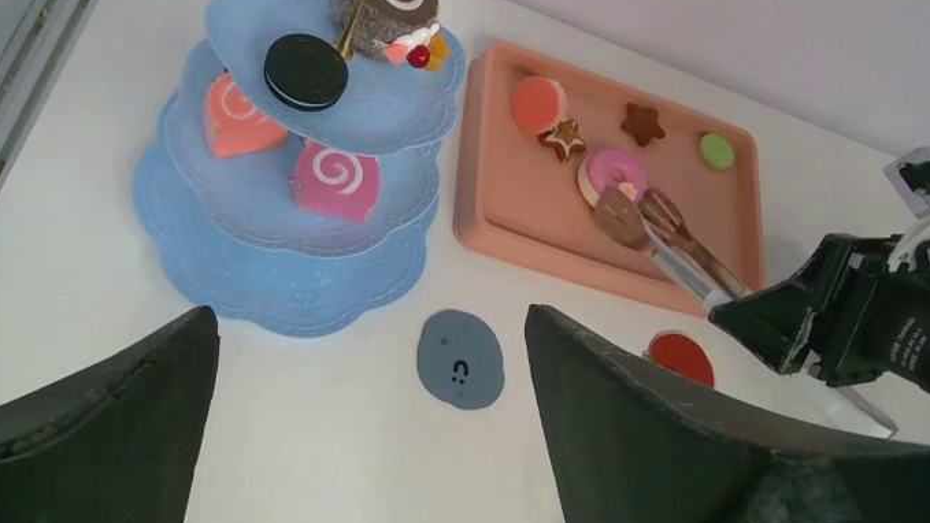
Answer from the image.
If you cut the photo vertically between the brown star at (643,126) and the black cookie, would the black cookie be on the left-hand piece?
Yes.
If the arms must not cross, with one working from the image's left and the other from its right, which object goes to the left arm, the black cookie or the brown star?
The black cookie.
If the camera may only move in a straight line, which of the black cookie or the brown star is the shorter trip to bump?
The black cookie.
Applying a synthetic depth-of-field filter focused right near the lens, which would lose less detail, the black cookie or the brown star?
The black cookie.
